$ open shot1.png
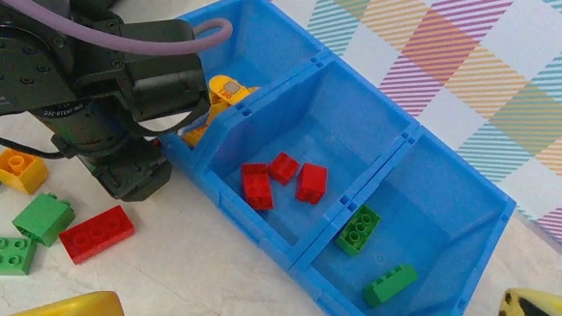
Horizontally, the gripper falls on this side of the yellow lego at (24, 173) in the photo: right
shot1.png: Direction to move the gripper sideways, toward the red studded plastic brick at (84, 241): left.
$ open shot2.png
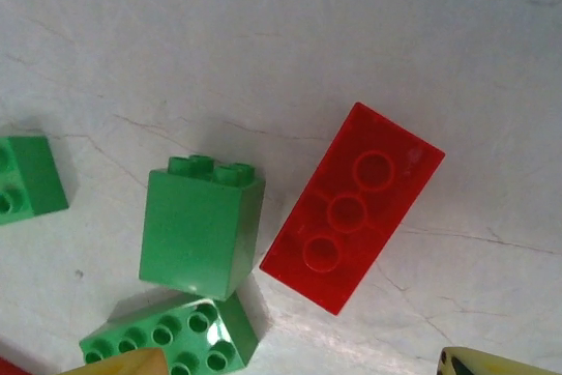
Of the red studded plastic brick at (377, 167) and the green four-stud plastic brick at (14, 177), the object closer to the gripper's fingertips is the red studded plastic brick.
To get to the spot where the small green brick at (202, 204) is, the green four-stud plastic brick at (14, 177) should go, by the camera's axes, 3 inches right, 0 inches down and 1 inch back.
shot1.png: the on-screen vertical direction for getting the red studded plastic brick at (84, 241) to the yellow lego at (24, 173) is up
